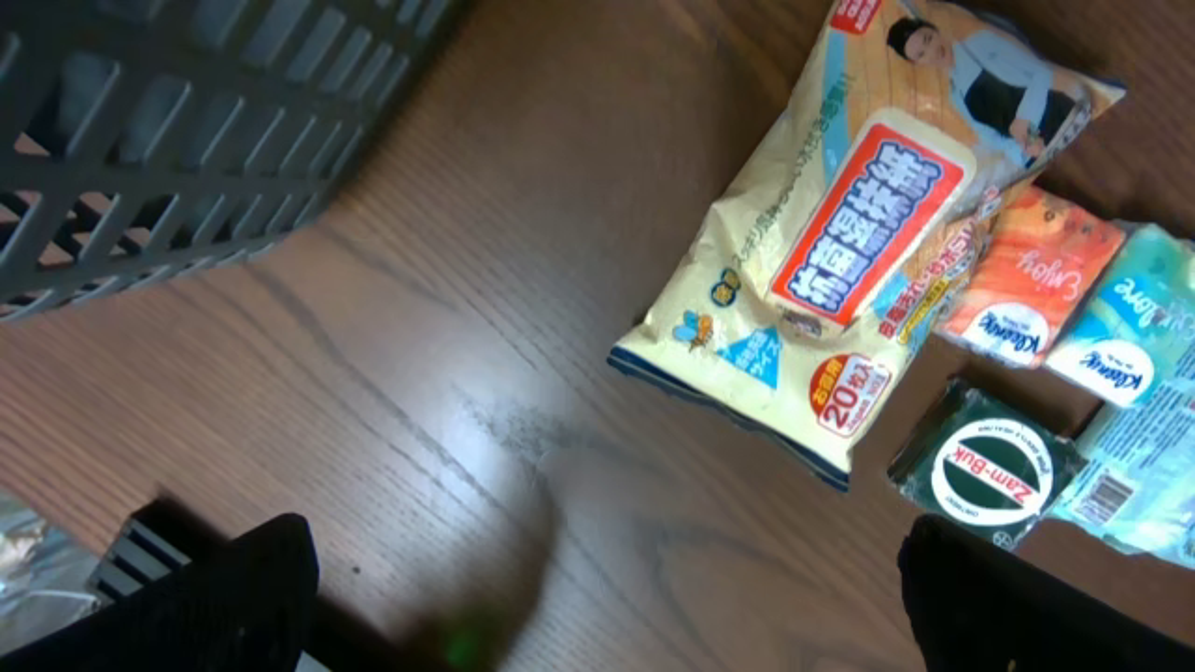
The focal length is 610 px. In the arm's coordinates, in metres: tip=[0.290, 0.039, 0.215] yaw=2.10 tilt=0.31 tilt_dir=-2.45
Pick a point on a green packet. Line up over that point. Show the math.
Green packet: pixel (984, 467)
Where the gripper would land: (622, 347)
Gap right in the image: about 0.175 m
Gap up in the image: about -0.056 m
Image right, in the arm's axes = (cos(yaw), sin(yaw)) = (cos(2.10), sin(2.10)) = (-0.505, 0.863)
Image up, in the arm's axes = (-sin(yaw), cos(yaw)) = (-0.863, -0.505)
Move = gap right * image right + gap up * image up = 0.175 * (-0.505, 0.863) + (-0.056) * (-0.863, -0.505) = (-0.040, 0.179) m
Target = tip + move = (0.290, 0.039) + (-0.040, 0.179) = (0.250, 0.218) m
Distance to move = sqrt((-0.040)^2 + 0.179^2) = 0.183 m
Lined up before the move (within 0.02 m)? 0.183 >= 0.02, so no
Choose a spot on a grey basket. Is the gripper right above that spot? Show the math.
Grey basket: pixel (193, 111)
Where the gripper would land: (622, 347)
Gap right in the image: about -0.118 m
Gap up in the image: about 0.084 m
Image right, in the arm's axes = (cos(yaw), sin(yaw)) = (cos(2.10), sin(2.10)) = (-0.505, 0.863)
Image up, in the arm's axes = (-sin(yaw), cos(yaw)) = (-0.863, -0.505)
Move = gap right * image right + gap up * image up = -0.118 * (-0.505, 0.863) + 0.084 * (-0.863, -0.505) = (-0.013, -0.144) m
Target = tip + move = (0.290, 0.039) + (-0.013, -0.144) = (0.277, -0.105) m
Distance to move = sqrt((-0.013)^2 + (-0.144)^2) = 0.145 m
Lined up (within 0.02 m)? 0.145 >= 0.02, so no
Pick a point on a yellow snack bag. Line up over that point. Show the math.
Yellow snack bag: pixel (930, 112)
Where the gripper would land: (622, 347)
Gap right in the image: about 0.122 m
Gap up in the image: about 0.101 m
Image right, in the arm's axes = (cos(yaw), sin(yaw)) = (cos(2.10), sin(2.10)) = (-0.505, 0.863)
Image up, in the arm's axes = (-sin(yaw), cos(yaw)) = (-0.863, -0.505)
Move = gap right * image right + gap up * image up = 0.122 * (-0.505, 0.863) + 0.101 * (-0.863, -0.505) = (-0.149, 0.054) m
Target = tip + move = (0.290, 0.039) + (-0.149, 0.054) = (0.141, 0.093) m
Distance to move = sqrt((-0.149)^2 + 0.054^2) = 0.158 m
Lined up before the move (within 0.02 m)? 0.158 >= 0.02, so no
